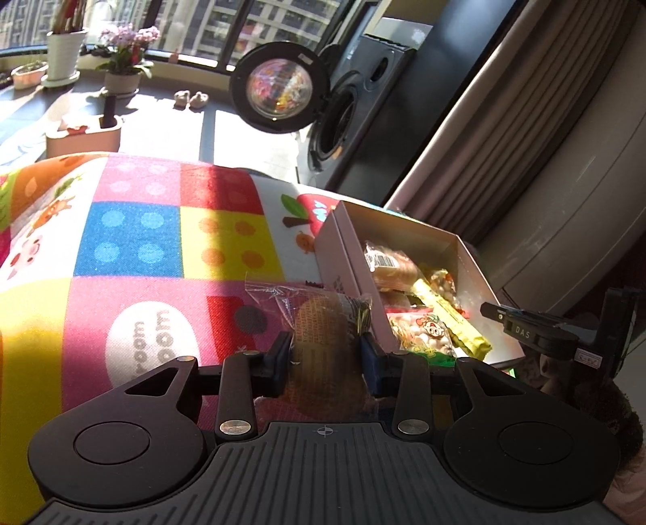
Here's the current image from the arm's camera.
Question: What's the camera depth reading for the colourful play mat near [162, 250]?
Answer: 243 millimeters

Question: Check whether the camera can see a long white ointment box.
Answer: No

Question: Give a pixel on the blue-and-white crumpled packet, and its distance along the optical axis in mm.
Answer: Not in view

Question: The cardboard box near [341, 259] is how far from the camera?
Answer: 287 millimeters

